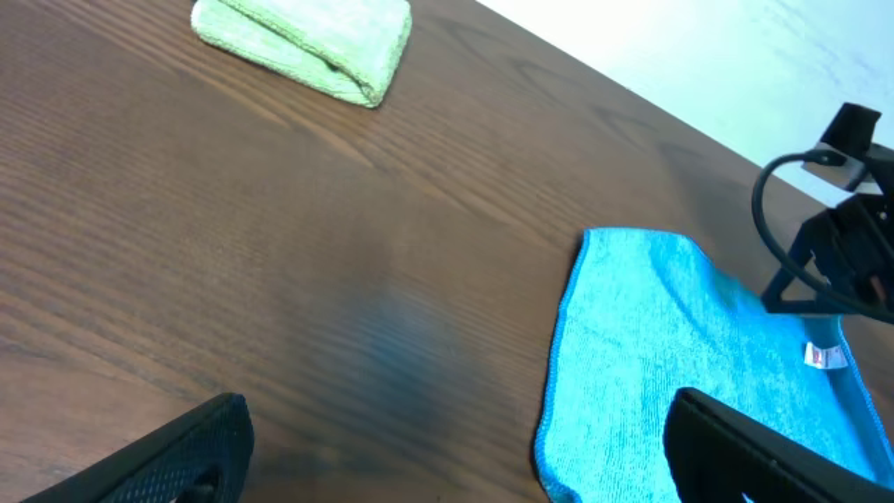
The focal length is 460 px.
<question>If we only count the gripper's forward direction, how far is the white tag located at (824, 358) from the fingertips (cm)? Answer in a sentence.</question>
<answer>The forward offset of the white tag located at (824, 358) from the gripper's fingertips along the tool axis is 23.1 centimeters.</answer>
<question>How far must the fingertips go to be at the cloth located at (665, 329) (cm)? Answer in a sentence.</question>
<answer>The gap between the jaw tips and the cloth located at (665, 329) is about 29.7 centimeters.</answer>
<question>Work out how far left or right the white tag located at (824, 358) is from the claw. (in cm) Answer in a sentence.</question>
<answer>Lining my fingers up with the white tag located at (824, 358) takes a sideways move of 31.6 centimeters to the right.</answer>
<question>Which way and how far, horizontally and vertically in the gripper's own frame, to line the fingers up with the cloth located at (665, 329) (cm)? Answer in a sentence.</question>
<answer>In the gripper frame, pointing the fingers straight at the cloth located at (665, 329) calls for a shift of 16.3 centimeters to the right and 13.0 centimeters down.</answer>
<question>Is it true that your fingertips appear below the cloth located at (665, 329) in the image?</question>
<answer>Yes.</answer>
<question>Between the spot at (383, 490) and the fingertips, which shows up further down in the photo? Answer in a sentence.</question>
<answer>In the photo, the spot at (383, 490) appears further down.</answer>
